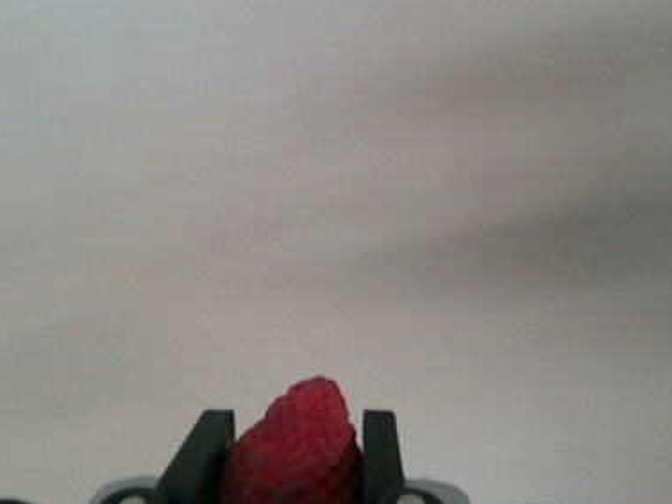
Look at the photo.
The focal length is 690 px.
the point at (277, 308) distance from viewpoint: 0.35 m.
the point at (467, 54) distance from viewpoint: 0.29 m.
the point at (4, 202) distance from viewpoint: 0.34 m.
the point at (211, 40) distance from viewpoint: 0.30 m.
the point at (563, 260) distance from viewpoint: 0.32 m.
the point at (413, 238) distance from viewpoint: 0.33 m.
the point at (413, 238) to the point at (277, 308) straight line: 0.08 m.
the point at (549, 6) z distance from camera: 0.28 m.
